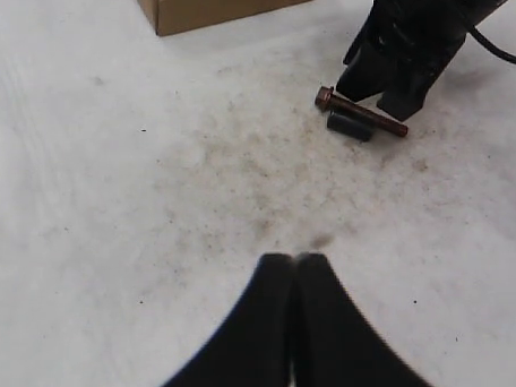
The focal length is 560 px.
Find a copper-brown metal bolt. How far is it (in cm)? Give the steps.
Pixel: (325, 101)
Edge pixels: (317, 94), (401, 136)
Apparent size = sqrt((401 - 317)^2 + (136 - 94)^2) = 94 px
Actual size: about 7.2 cm
Depth = focal length * actual size / apparent size = 560 * 7.2 / 94 = 42.9 cm
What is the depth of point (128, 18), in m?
0.45
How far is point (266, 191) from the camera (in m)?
0.38
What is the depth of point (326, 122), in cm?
42.1
